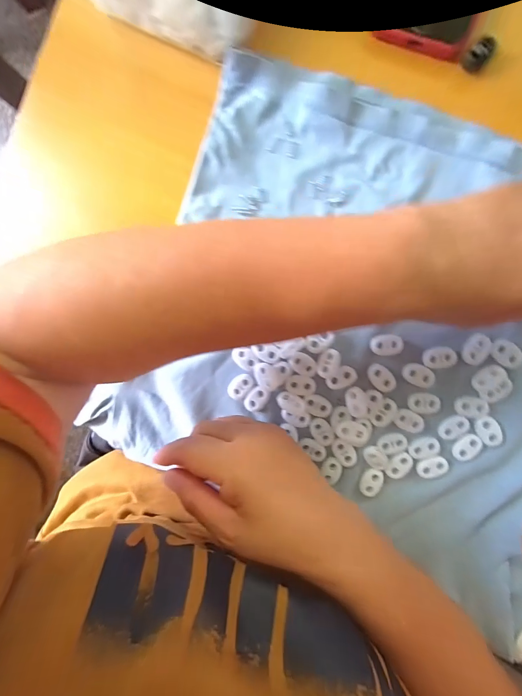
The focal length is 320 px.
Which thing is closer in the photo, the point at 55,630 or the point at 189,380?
the point at 55,630

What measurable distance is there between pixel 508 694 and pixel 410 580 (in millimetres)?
92

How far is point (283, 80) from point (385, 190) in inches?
4.27

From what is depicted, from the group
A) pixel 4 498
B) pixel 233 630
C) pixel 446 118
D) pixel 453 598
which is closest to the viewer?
pixel 4 498

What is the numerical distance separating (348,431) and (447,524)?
4.13 inches

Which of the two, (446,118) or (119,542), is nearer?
(119,542)

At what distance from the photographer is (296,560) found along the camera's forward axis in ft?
0.582

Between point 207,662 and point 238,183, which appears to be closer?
point 207,662

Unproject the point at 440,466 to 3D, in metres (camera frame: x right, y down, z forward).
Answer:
(0.133, 0.088, 0.235)

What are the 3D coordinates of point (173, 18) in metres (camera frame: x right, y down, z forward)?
(-0.058, -0.217, 0.209)

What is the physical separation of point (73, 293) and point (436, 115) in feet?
0.838

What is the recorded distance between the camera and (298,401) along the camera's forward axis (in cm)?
23.9

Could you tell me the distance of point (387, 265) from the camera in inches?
5.31

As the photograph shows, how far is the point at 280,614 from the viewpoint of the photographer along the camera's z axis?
0.168 meters

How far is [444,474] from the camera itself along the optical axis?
237 mm

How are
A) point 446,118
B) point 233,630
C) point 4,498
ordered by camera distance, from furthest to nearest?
1. point 446,118
2. point 233,630
3. point 4,498

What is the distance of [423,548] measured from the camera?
0.791 feet

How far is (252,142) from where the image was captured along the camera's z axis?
0.234m

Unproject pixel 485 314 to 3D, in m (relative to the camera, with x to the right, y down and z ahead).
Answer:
(0.112, -0.017, 0.158)

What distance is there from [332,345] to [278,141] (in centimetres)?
15.6

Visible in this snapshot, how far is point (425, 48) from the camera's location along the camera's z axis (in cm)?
21.5

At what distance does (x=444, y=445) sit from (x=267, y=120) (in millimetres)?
274

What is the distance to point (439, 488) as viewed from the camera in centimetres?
23.9
